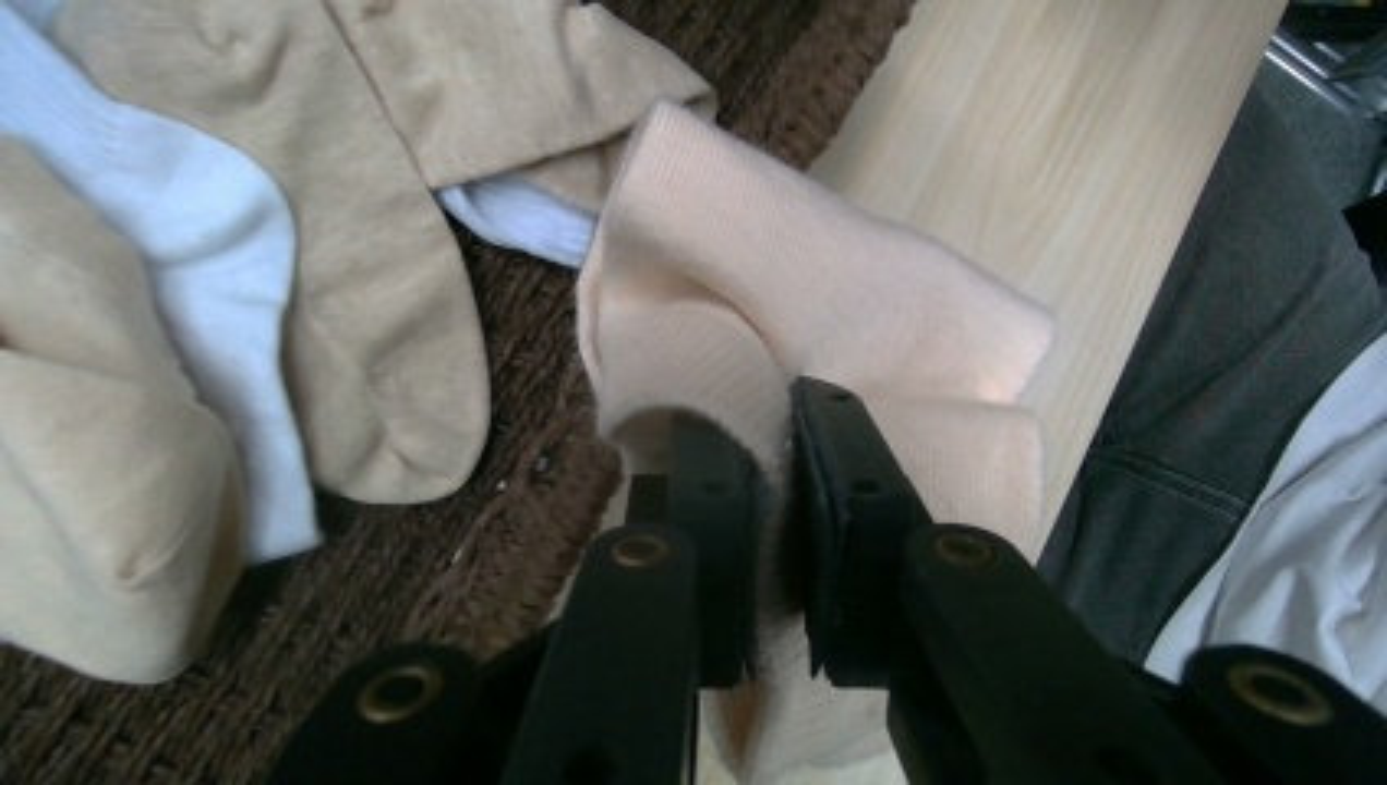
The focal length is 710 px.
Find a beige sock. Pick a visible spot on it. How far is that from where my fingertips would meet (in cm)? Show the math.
Where the fingertips would meet: at (754, 440), depth ≈ 11.4 cm
Beige sock: at (119, 456), depth ≈ 15.3 cm
Forward = object depth - fingertip depth = 15.3 - 11.4 = 3.9 cm
Right of the fingertips ≈ -13.5 cm
Down from the fingertips ≈ 0.6 cm
Distance = sqrt(forward^2 + right^2 + down^2) = sqrt(3.9^2 + (-13.5)^2 + 0.6^2) = 14.1 cm
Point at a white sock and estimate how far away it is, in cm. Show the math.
Location: (518, 217)
Edge pixels: (501, 243), (530, 184)
Span in pixels = sqrt((530 - 501)^2 + (243 - 184)^2) = 66 px
Real span ≈ 2.0 cm
Depth = focal length * real span / span in pixels = 710 * 2.0 / 66 = 21.5 cm
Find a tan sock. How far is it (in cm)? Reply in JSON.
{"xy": [754, 286], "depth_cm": 11.5}
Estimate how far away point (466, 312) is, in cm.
21.1
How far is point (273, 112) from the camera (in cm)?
18.8
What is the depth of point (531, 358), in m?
0.223
